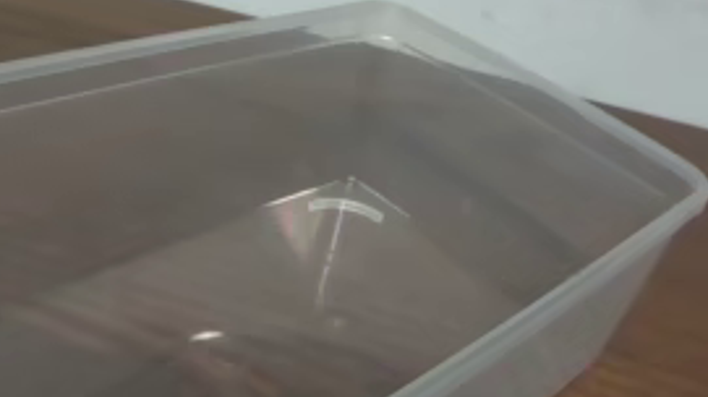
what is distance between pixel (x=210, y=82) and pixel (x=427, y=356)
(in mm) 149mm.
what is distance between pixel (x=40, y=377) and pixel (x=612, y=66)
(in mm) 444mm.
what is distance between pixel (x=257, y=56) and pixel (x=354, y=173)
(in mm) 115mm.
